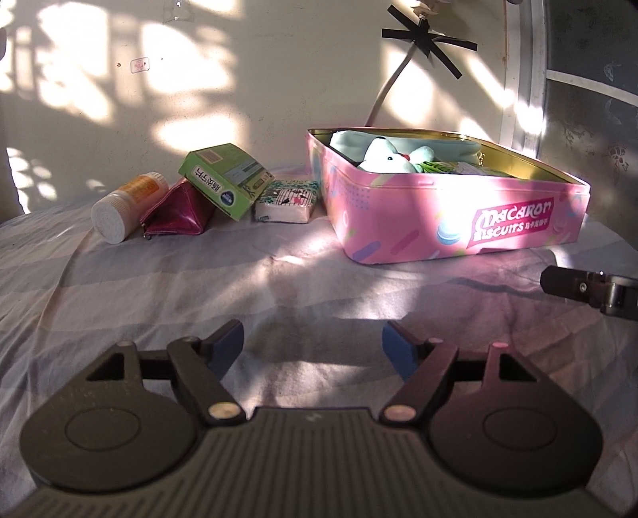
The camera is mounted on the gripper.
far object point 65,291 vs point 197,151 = point 197,151
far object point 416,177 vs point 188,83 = point 188,83
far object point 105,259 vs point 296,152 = point 296,152
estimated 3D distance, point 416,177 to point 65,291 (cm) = 30.1
